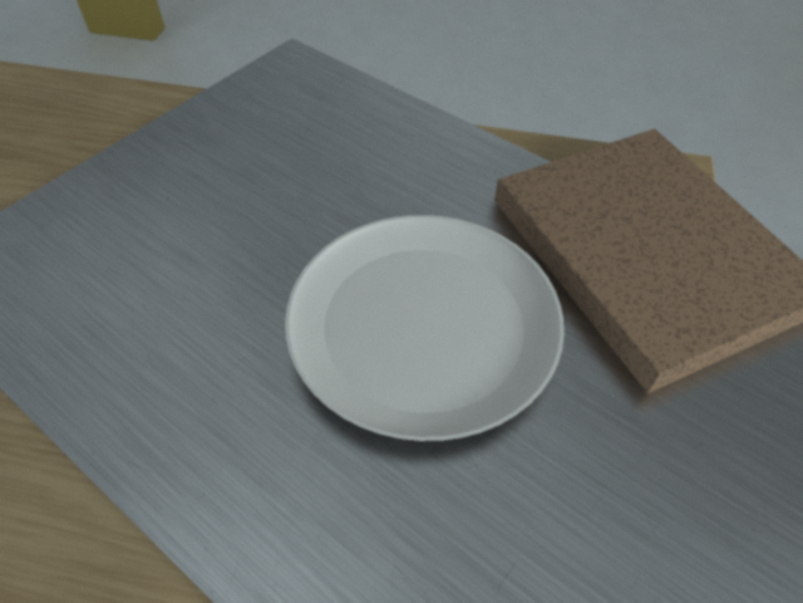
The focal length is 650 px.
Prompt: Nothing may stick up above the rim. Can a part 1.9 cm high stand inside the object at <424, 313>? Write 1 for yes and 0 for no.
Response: 0

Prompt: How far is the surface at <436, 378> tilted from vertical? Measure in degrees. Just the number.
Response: 90

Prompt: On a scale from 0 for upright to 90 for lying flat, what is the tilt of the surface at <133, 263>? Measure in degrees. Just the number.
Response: 90

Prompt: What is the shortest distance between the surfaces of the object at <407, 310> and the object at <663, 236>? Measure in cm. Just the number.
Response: 1.3

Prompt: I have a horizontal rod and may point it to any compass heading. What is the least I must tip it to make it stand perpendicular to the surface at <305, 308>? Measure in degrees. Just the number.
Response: 64

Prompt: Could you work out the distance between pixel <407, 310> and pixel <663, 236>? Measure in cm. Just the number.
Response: 17.1

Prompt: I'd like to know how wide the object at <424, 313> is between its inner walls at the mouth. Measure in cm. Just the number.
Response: 16.0

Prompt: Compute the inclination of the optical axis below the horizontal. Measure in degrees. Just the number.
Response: 52

